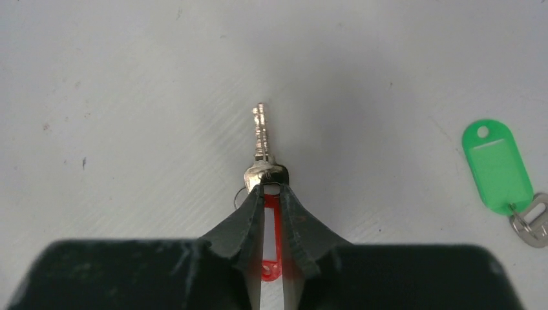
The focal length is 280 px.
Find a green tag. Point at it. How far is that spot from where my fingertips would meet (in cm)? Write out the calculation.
Where the fingertips would meet: at (272, 190), depth ≈ 14.9 cm
Green tag: at (501, 177), depth ≈ 13.5 cm
Ahead = object depth − fingertip depth = 13.5 − 14.9 = -1.4 cm
Right of the fingertips ≈ 11.2 cm
Down from the fingertips ≈ -0.8 cm
Distance = √(ahead² + right² + down²) = √((-1.4)² + 11.2² + (-0.8)²) = 11.3 cm
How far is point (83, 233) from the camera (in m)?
0.175
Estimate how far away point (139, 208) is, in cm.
16.8
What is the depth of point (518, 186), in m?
0.134
